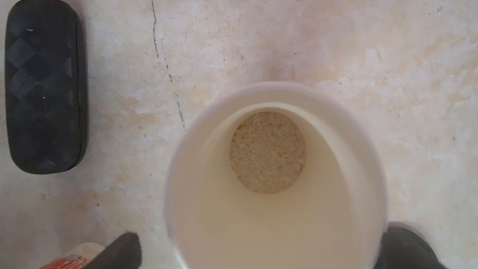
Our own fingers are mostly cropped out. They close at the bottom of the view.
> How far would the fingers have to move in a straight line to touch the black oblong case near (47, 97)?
0.259 metres
